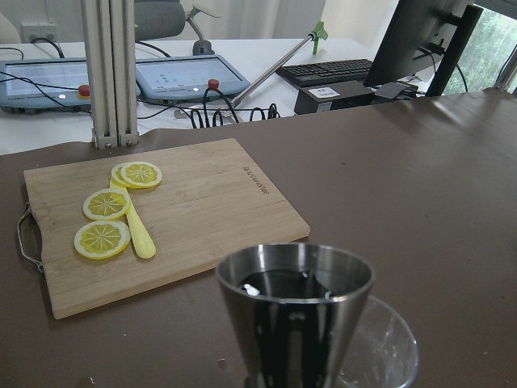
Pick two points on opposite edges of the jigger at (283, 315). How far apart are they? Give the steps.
True size ≈ 7.3 cm
Edges: (229, 315), (359, 315)
Apparent size = 359 - 229 = 130 px
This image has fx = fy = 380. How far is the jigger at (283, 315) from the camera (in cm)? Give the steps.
Depth = focal length × true size / apparent size = 380 × 7.3 / 130 = 21.3 cm
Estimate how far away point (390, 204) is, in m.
0.635
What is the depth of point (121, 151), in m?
0.600
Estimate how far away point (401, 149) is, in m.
0.785
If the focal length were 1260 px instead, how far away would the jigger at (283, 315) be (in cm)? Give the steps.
Depth = focal length × true size / apparent size = 1260 × 7.3 / 130 = 70.8 cm
